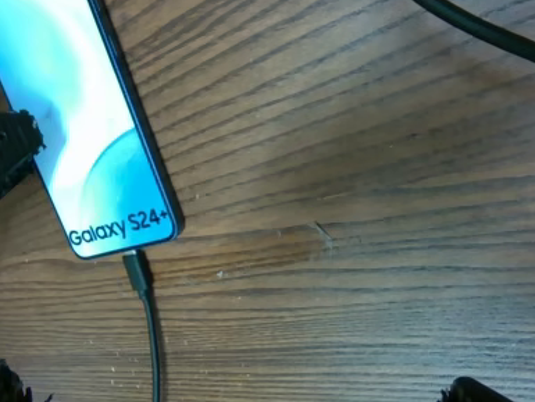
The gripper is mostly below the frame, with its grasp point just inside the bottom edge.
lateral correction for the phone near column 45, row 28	left
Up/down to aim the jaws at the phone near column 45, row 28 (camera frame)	up
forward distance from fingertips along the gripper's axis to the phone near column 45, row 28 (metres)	0.161
